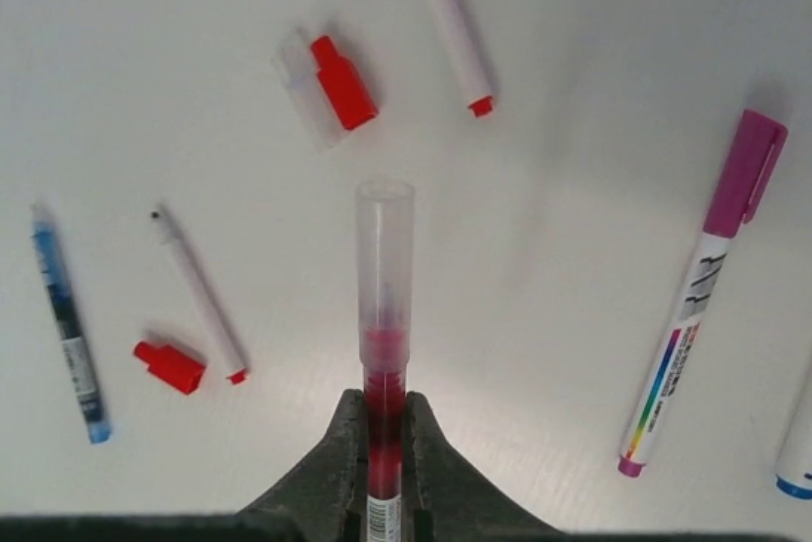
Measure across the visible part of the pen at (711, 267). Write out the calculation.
True size ≈ 13.8 cm
Endpoints: (636, 475), (766, 118)
Apparent size = √((766 - 636)² + (475 - 118)²) = 380 px
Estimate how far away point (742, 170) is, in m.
0.19
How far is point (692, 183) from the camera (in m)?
0.21
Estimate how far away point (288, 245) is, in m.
0.25
